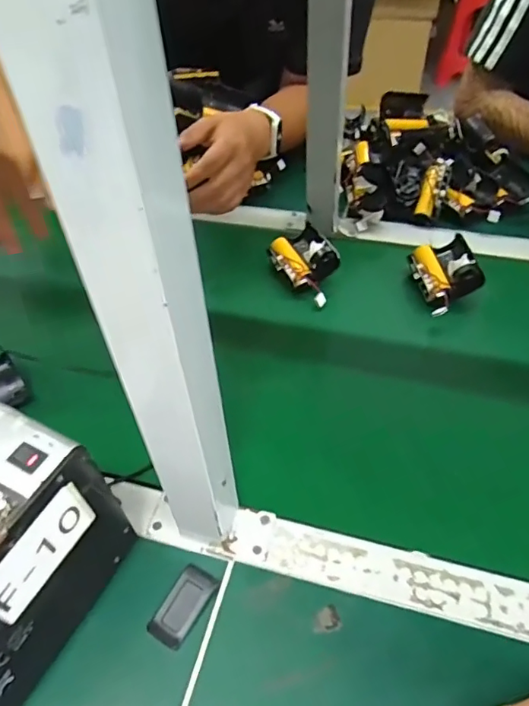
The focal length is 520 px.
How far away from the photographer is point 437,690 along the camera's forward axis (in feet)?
1.127

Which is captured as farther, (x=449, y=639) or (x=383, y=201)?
(x=383, y=201)

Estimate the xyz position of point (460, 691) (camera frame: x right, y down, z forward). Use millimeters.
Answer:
(130, 224, 342)

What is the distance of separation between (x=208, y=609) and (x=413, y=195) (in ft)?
1.805

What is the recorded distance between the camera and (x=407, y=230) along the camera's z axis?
679 millimetres

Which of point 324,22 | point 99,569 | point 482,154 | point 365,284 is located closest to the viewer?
point 99,569

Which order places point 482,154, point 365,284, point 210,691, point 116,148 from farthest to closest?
point 482,154 → point 365,284 → point 210,691 → point 116,148

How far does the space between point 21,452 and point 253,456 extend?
0.261m

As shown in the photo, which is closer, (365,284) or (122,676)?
(122,676)

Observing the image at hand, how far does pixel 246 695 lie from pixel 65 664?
129 mm

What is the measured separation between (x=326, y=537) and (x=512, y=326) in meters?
0.386

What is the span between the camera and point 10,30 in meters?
0.152

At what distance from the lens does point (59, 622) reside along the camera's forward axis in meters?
0.365

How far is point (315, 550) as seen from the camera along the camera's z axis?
0.408m

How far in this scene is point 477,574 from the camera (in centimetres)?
39.1

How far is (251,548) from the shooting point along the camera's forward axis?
0.408 meters

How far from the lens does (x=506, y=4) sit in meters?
0.735

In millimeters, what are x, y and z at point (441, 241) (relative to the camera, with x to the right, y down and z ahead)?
(221, -140, 646)

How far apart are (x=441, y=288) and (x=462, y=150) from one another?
1.023 ft

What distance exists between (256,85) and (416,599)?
0.789m

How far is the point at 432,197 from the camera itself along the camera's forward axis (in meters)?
0.672

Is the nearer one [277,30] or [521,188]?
[521,188]

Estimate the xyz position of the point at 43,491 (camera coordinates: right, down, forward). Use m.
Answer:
(-0.125, 0.078, 0.291)
